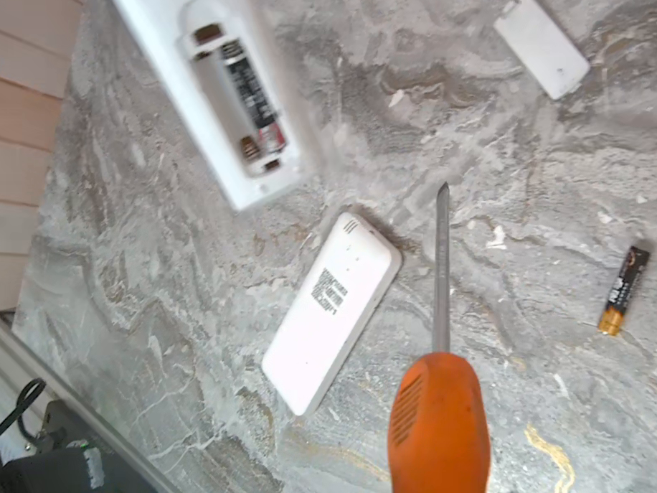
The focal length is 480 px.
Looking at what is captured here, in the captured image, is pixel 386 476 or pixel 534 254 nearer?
pixel 534 254

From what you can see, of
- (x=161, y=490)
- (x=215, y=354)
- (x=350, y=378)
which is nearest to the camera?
(x=350, y=378)

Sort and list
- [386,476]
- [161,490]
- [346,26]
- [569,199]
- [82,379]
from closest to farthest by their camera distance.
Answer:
1. [569,199]
2. [386,476]
3. [346,26]
4. [161,490]
5. [82,379]

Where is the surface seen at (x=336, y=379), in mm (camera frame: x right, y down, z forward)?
(8, 86, 337)

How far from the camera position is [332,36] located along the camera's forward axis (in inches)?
14.52

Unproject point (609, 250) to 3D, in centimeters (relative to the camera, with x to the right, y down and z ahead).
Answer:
(14.5, 0.2, 22.6)

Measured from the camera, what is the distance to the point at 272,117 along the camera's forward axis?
22.7 cm

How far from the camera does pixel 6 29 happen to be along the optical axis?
0.663 metres

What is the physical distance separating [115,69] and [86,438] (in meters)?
0.356

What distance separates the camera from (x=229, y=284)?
419mm

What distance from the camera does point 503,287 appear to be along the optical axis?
263 millimetres

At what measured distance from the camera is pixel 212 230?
44.0 centimetres

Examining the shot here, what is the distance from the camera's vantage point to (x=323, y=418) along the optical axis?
341 millimetres

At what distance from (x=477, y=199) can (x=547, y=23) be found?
0.100 meters

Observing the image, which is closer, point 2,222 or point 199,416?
point 199,416

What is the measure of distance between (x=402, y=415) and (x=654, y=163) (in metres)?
0.200

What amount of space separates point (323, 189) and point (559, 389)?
20.8cm

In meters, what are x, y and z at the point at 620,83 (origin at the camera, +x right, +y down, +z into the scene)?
(0.154, -0.081, 0.228)

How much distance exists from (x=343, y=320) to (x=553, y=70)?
0.190 metres

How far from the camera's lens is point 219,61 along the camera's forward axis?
212mm

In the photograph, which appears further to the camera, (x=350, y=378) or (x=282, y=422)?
(x=282, y=422)

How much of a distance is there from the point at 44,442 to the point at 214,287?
0.273m

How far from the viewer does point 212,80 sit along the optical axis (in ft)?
0.705
